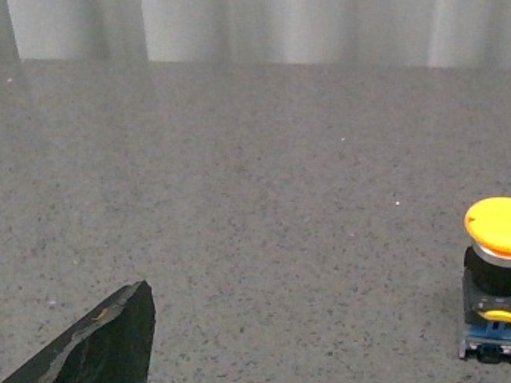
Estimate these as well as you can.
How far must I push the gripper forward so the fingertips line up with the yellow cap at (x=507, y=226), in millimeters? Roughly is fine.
138 mm.
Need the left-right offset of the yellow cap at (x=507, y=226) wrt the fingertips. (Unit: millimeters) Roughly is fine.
70 mm to the right.
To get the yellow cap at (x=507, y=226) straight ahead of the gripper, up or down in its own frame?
Down.
